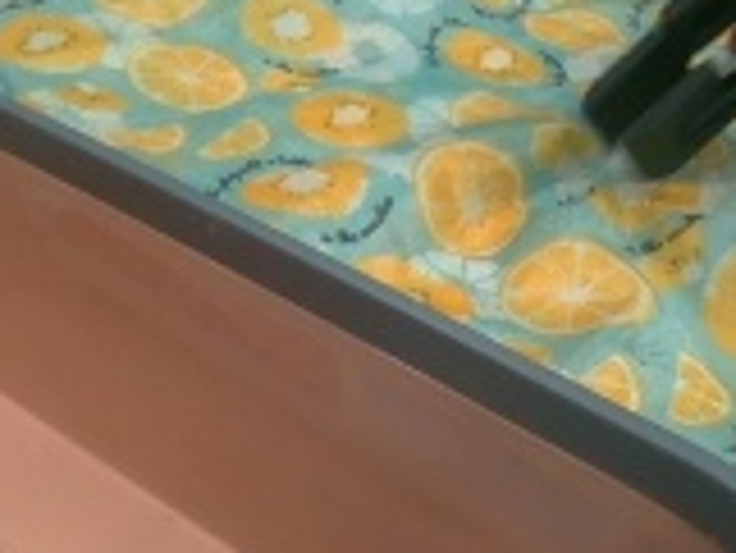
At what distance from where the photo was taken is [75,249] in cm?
22.0

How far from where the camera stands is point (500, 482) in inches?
6.90

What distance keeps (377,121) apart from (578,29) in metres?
0.140

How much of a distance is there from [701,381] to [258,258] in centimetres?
17.0

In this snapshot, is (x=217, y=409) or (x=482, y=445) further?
(x=217, y=409)

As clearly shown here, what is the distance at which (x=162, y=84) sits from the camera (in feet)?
1.298

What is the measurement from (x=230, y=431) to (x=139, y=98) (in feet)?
0.687

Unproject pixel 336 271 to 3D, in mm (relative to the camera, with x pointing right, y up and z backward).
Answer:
(-6, 0, -185)

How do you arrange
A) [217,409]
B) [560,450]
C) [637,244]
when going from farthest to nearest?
[637,244]
[217,409]
[560,450]

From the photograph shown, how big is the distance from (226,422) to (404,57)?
271 mm

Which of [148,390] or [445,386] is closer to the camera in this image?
[445,386]

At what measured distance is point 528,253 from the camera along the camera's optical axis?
1.138ft

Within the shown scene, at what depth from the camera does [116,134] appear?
0.365 m

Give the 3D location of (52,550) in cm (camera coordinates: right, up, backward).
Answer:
(-7.5, -6.5, -23.0)

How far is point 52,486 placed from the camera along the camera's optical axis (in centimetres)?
24.4

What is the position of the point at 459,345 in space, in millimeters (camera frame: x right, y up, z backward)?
(16, -12, -173)

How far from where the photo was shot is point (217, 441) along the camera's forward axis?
0.721 ft

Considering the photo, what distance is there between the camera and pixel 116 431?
24.1cm

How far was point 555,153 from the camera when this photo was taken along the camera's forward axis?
39.2 cm

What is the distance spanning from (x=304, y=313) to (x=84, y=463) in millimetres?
96

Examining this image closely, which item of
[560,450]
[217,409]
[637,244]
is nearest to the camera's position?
[560,450]

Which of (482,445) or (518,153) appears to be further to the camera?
(518,153)

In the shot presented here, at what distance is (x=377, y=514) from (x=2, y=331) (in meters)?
0.114
